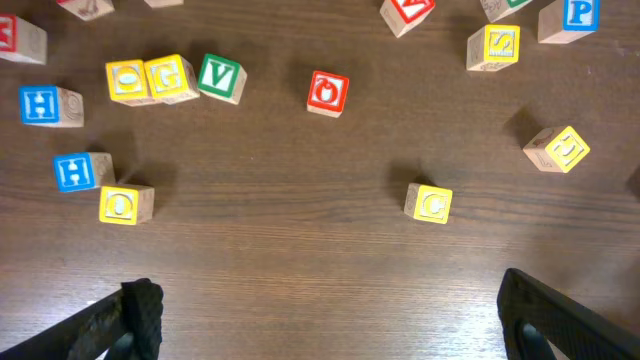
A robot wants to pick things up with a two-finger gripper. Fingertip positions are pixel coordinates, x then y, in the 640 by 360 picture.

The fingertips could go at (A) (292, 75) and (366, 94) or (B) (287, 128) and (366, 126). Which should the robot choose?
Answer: A

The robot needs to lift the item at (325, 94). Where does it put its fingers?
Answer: [[298, 91], [354, 103]]

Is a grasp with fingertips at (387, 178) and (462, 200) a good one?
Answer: Yes

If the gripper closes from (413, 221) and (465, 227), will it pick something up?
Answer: No

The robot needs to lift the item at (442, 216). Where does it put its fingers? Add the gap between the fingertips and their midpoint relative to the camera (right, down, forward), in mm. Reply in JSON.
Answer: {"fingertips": [[387, 188], [458, 207]], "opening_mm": 71, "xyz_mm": [97, 16, 305]}

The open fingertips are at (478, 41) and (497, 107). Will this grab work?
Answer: No

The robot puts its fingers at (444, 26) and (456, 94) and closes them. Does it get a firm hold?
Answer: No

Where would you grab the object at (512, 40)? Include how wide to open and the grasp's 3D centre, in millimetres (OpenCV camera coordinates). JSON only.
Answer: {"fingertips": [[470, 10], [506, 92]], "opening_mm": 84, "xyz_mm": [159, -122, 303]}

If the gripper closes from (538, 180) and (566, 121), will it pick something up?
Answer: Yes

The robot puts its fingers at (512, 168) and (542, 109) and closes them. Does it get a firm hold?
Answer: No

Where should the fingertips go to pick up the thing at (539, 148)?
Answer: [[548, 120], [551, 179]]

